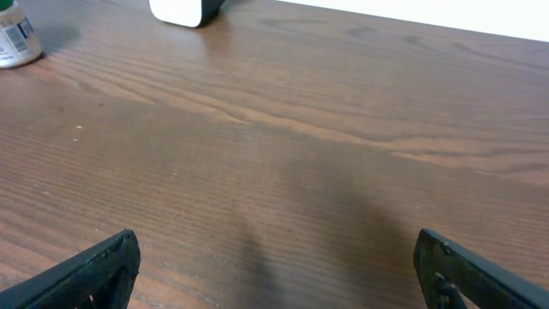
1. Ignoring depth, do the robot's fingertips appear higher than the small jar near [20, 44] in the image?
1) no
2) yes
1
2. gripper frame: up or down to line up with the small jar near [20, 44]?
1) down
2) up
2
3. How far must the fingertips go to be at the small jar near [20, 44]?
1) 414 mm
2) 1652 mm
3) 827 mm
1
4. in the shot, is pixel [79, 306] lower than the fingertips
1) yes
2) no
1
